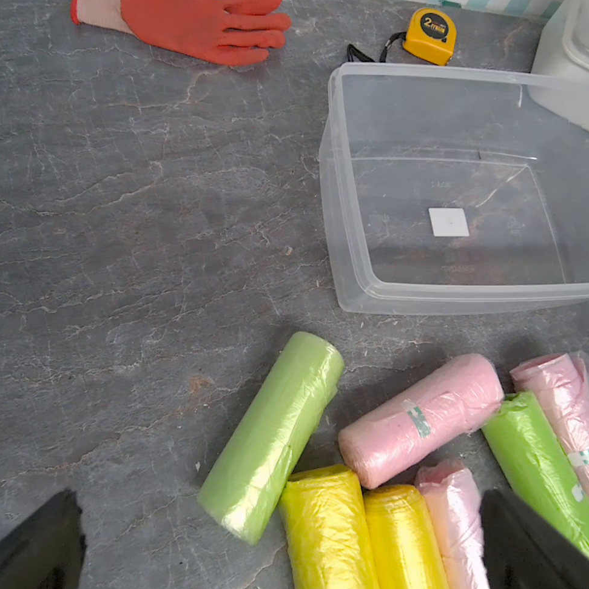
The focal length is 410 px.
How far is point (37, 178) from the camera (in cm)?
36.6
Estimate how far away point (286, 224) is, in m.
0.40
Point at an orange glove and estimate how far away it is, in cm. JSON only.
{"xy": [224, 30], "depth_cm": 44.1}
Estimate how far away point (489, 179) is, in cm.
45.5
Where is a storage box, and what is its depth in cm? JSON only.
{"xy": [486, 210], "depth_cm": 44.0}
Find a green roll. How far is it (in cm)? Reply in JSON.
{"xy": [244, 485], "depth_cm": 27.8}
